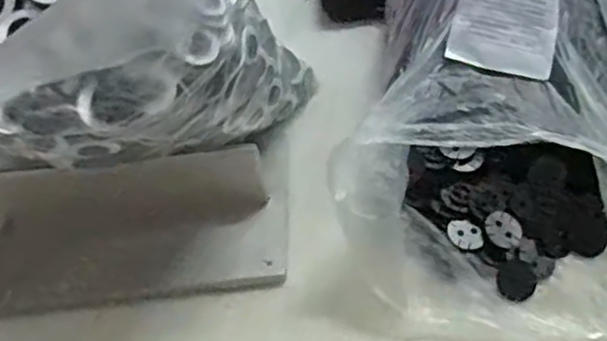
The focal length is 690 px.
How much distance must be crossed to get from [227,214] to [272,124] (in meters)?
0.099

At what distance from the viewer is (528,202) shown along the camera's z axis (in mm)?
461

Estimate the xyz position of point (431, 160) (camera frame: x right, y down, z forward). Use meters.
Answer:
(0.090, -0.007, 0.479)

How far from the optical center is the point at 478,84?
1.439 ft

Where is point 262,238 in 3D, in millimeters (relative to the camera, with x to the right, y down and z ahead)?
(-27, 47, 503)

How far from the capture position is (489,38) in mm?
452

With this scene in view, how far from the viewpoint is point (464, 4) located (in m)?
0.456

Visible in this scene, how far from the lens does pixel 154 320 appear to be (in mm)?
474

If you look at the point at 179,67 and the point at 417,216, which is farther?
the point at 417,216

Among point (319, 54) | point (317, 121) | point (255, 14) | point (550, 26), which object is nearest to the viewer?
point (550, 26)

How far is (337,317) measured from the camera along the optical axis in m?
0.461

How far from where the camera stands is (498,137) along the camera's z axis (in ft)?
1.306

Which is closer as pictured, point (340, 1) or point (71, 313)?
point (71, 313)

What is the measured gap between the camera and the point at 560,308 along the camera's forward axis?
42.9 centimetres

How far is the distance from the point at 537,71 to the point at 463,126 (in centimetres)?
7.9

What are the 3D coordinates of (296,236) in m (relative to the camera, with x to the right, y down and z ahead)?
(-0.003, 0.047, 0.508)

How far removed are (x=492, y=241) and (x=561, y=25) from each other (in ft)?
0.513

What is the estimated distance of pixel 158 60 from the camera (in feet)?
1.199

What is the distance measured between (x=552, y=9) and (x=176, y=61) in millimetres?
250

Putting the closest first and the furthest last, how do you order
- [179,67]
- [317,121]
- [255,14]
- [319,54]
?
[179,67]
[255,14]
[317,121]
[319,54]

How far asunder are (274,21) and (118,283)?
0.297 m

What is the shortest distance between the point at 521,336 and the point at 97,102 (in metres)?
0.276

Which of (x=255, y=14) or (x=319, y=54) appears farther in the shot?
(x=319, y=54)
